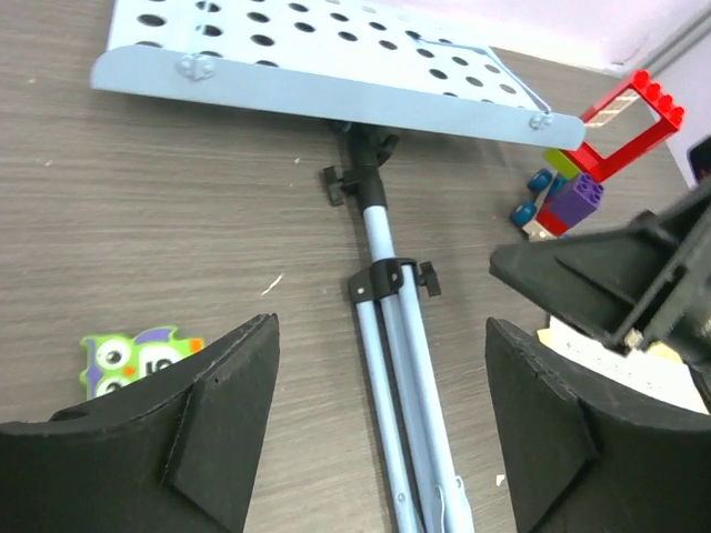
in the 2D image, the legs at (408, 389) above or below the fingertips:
Below.
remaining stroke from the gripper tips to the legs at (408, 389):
3.1 in.
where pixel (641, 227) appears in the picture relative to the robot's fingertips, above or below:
Above.
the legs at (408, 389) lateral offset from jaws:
0.7 in to the right.
